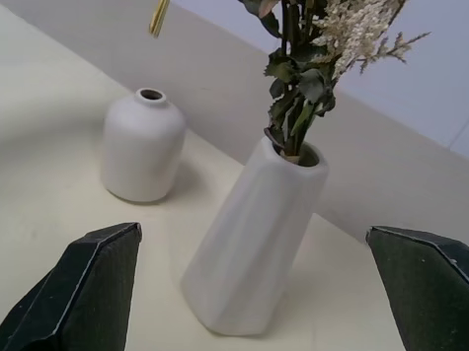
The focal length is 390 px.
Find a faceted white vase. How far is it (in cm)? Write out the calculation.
Pixel: (236, 275)
Opposite edges: (216, 217), (294, 254)
Size in pixels = √((294 - 216)² + (254 - 217)²) = 86 px
True size ≈ 5.9 cm
Depth = focal length × true size / size in pixels = 390 × 5.9 / 86 = 26.8 cm
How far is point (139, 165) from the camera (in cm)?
34.9
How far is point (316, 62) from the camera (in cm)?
19.7
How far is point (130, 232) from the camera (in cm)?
9.5
